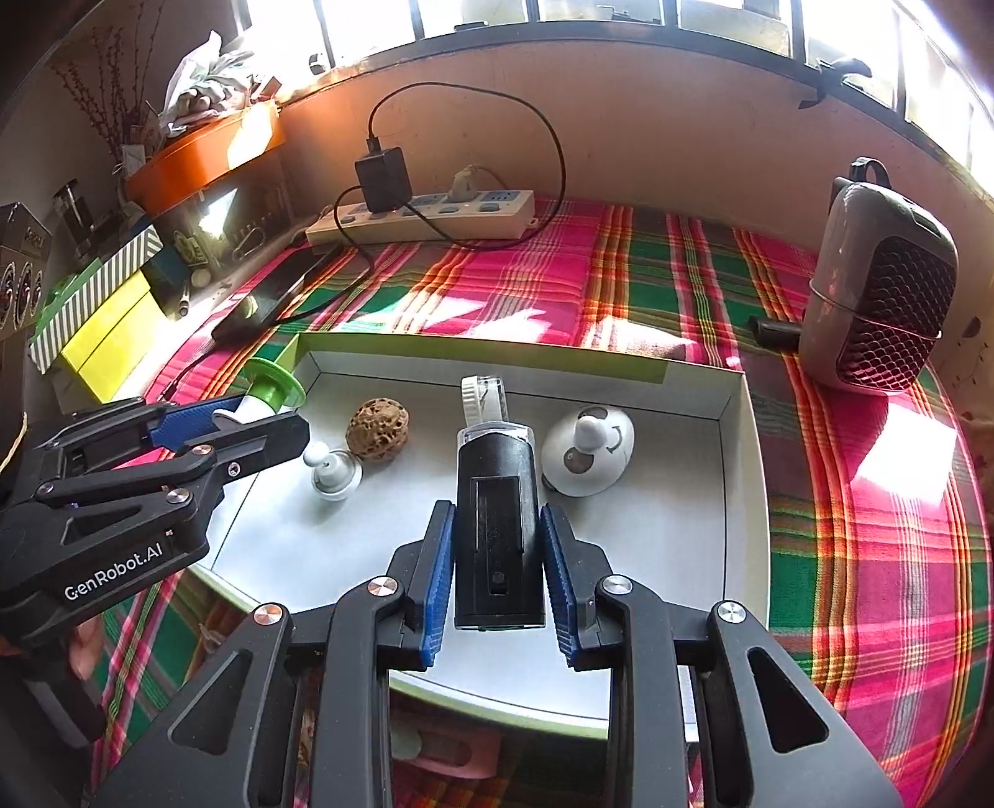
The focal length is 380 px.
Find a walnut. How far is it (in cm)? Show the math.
Pixel: (378, 430)
Endpoints: (358, 456), (399, 403)
Size in the image = √((399 − 358)² + (456 − 403)²) = 67 px
Actual size ≈ 3.1 cm
Depth = focal length × actual size ÷ size in the image = 380 × 3.1 ÷ 67 = 17.6 cm
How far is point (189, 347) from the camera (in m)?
0.30
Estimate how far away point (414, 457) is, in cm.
18.1
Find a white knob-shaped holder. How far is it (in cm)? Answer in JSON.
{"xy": [336, 475], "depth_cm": 16.0}
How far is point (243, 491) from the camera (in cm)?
17.4
